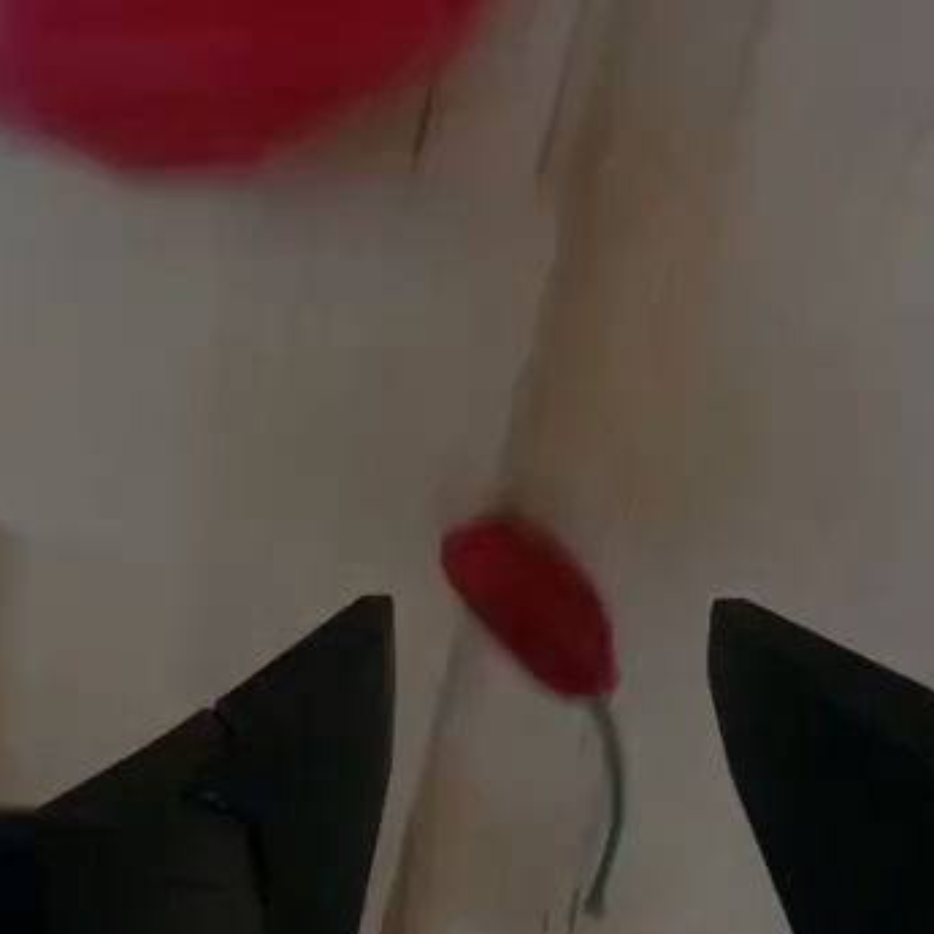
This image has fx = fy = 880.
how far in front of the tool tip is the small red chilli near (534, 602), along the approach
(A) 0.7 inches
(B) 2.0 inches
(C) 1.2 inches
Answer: A
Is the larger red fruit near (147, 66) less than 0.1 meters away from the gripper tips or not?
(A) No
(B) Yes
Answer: B
